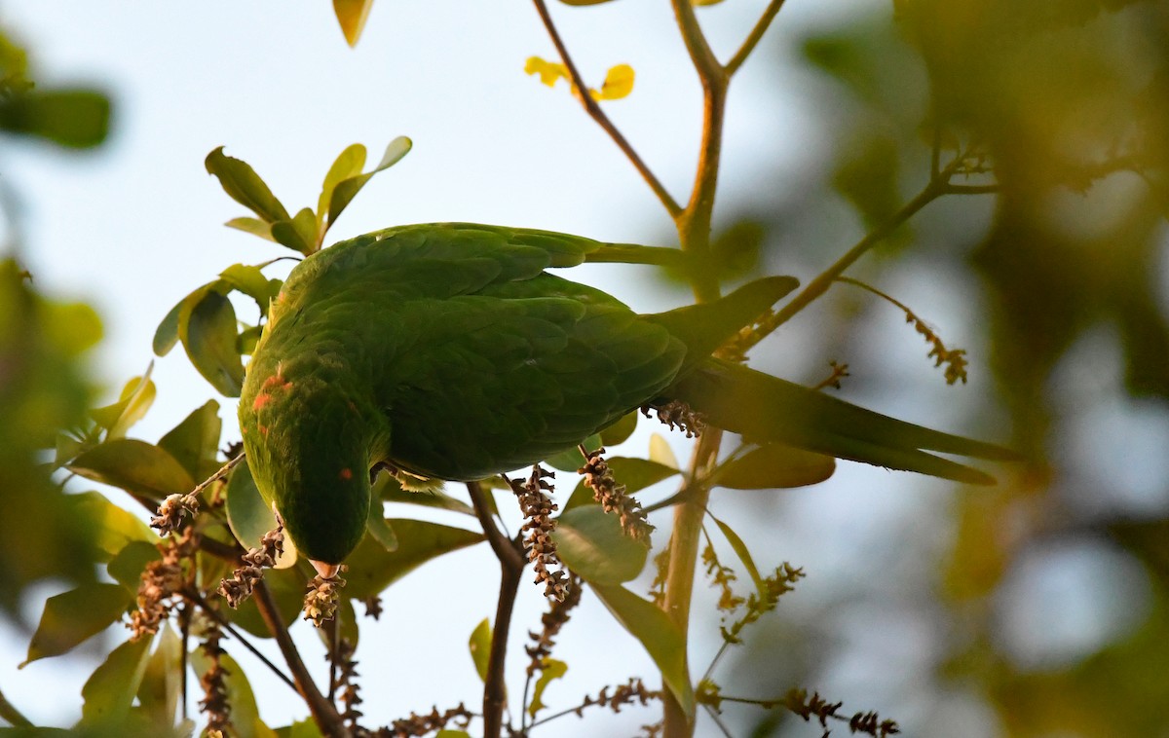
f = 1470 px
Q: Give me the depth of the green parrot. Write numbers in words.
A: fifty-three centimetres
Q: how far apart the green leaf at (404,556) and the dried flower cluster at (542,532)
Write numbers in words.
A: eleven centimetres
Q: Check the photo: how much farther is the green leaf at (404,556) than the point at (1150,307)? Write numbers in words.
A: thirty-three centimetres
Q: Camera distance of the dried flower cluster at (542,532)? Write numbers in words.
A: fifty-one centimetres
